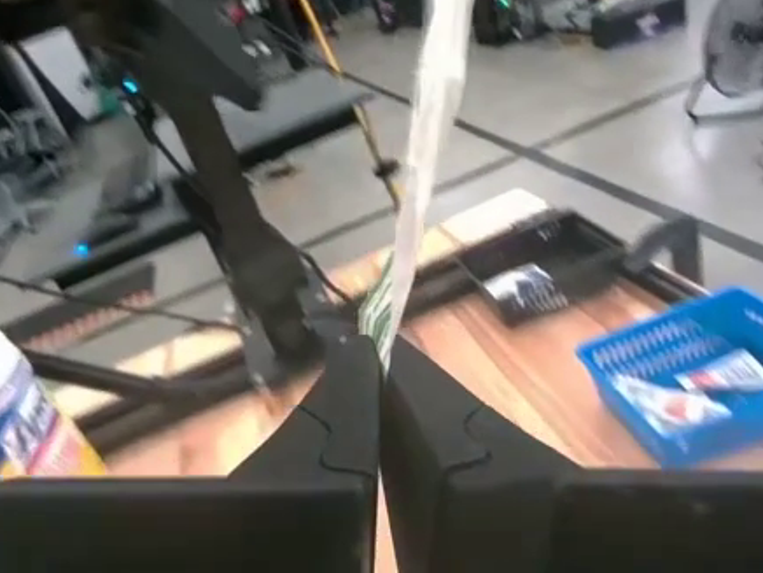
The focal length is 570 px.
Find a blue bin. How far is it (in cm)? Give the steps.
Position in the image: (672, 344)
Opposite edges: (697, 300), (753, 441)
Size in pixels = sqrt((753 - 697)^2 + (441 - 300)^2) = 152 px
True size: about 12.1 cm
Depth = focal length * true size / size in pixels = 570 * 12.1 / 152 = 45.4 cm
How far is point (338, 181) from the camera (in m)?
3.457
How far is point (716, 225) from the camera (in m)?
1.946
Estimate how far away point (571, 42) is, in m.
4.214
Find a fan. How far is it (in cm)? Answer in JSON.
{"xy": [758, 9], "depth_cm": 239.1}
